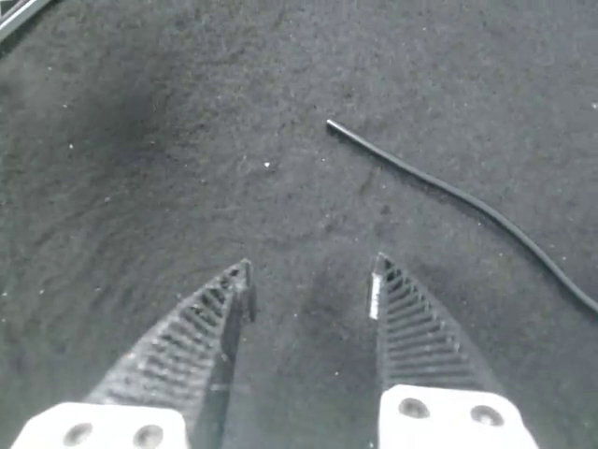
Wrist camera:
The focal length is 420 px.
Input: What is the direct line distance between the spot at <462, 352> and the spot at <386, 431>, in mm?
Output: 29 mm
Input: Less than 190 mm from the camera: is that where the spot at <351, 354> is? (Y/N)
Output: Y
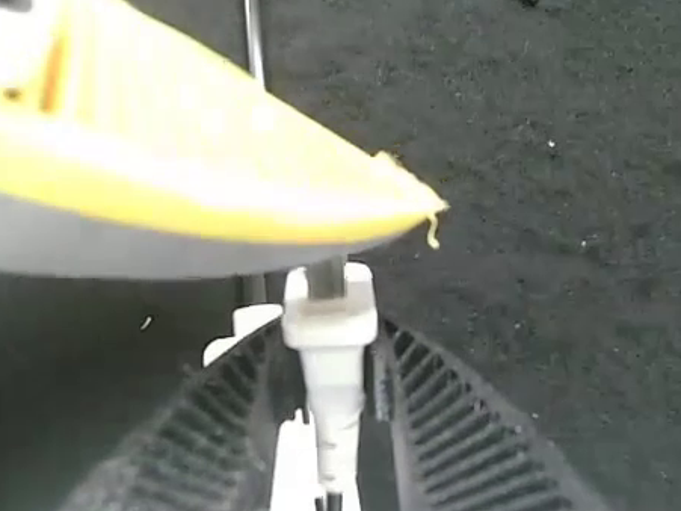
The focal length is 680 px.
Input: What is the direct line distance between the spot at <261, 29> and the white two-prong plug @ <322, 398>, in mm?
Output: 117 mm
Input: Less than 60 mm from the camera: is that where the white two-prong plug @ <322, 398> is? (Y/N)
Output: N
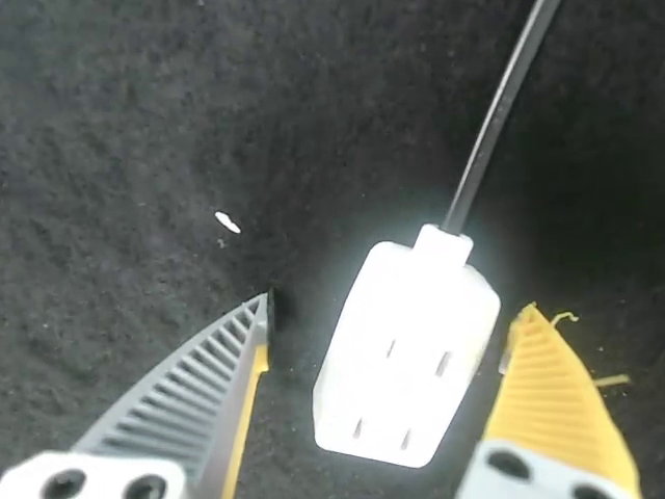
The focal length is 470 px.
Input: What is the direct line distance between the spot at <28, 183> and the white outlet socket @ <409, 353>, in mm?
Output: 90 mm
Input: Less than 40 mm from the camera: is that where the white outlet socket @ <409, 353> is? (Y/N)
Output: N
